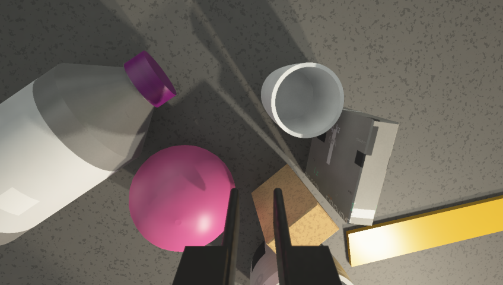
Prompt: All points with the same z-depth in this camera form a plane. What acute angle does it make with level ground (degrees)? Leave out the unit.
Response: 15

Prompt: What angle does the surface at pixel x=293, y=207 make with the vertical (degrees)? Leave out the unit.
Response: 0

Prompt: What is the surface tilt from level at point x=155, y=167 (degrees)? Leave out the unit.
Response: 63

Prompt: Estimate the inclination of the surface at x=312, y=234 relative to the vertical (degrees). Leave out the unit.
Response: 90

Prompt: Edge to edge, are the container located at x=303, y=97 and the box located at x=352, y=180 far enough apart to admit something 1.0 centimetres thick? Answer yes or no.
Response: no

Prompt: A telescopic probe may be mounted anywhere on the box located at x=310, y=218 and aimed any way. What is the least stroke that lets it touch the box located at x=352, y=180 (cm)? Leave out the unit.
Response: 0.5

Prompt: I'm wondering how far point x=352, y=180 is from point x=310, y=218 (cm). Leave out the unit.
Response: 3.1

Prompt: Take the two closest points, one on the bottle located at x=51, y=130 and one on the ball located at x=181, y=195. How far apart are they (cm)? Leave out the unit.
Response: 0.5

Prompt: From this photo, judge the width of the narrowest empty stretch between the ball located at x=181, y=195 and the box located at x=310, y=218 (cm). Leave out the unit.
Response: 1.6

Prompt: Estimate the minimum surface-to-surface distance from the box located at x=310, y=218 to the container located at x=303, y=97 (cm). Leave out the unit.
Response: 3.2

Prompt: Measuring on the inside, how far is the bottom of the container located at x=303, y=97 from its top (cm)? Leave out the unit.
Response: 4.4

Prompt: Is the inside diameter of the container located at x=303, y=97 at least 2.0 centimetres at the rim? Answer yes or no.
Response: yes

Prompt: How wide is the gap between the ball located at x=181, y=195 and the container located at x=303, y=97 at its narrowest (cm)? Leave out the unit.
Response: 4.2

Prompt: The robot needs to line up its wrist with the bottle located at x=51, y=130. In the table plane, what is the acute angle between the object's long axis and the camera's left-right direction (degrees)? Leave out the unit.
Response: 33

